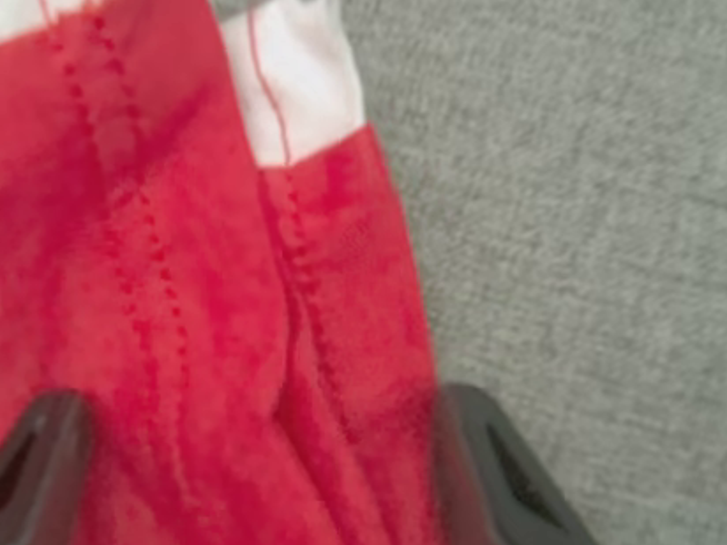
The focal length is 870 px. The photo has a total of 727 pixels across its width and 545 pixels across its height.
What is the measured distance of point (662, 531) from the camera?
0.344 feet

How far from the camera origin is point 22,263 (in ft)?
0.369

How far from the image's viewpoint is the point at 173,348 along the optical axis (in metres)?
0.108

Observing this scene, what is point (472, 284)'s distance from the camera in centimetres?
11.5

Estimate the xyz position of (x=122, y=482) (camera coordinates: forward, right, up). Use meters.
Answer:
(0.103, -0.029, -0.026)

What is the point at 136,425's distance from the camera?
105 millimetres

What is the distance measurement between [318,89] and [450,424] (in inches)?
1.92

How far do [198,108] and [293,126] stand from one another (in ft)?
0.043

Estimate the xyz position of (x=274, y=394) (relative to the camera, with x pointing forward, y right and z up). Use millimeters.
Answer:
(105, -11, -15)

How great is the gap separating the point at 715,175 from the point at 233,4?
7.0cm

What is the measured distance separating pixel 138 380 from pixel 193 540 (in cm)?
2.1

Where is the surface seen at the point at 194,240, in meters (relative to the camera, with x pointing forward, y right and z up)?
(0.112, -0.022, 0.004)

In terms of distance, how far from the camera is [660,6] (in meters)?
0.134

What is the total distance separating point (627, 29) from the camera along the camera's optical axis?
0.434 ft

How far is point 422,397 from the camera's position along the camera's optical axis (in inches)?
4.29

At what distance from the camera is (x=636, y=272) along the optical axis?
0.117 m
